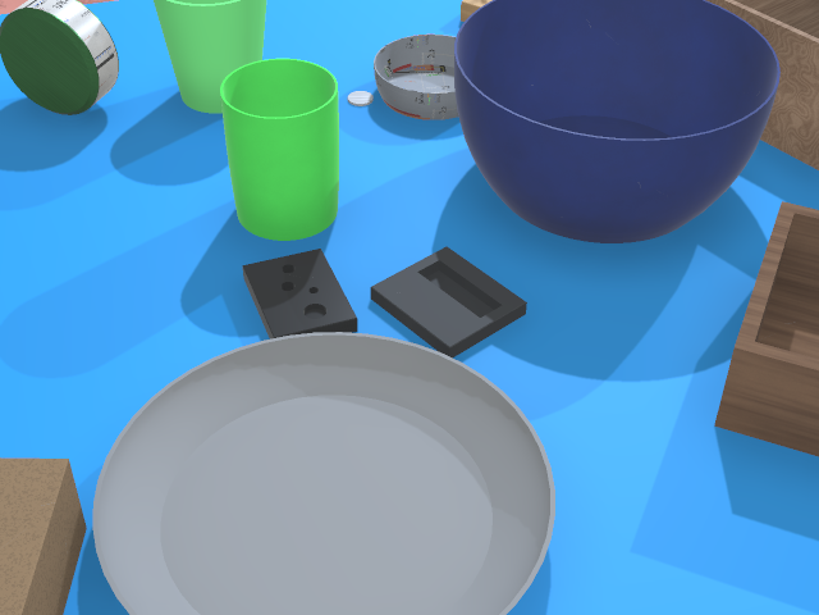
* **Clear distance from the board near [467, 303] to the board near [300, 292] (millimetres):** 17 millimetres
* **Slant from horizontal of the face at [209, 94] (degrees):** 82°
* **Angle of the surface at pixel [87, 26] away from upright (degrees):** 44°
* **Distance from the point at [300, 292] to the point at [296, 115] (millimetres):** 107 millimetres
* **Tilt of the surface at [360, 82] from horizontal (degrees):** 0°
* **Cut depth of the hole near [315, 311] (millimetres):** 4 millimetres
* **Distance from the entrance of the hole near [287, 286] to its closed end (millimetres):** 6 millimetres
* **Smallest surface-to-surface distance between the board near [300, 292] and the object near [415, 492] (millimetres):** 19 millimetres
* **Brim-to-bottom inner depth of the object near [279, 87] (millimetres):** 86 millimetres
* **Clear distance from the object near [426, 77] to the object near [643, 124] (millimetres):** 25 millimetres
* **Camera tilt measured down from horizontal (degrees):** 41°
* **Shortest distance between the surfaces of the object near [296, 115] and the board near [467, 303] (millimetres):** 73 millimetres
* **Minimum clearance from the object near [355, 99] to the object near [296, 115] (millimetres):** 107 millimetres
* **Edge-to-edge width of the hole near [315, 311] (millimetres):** 14 millimetres
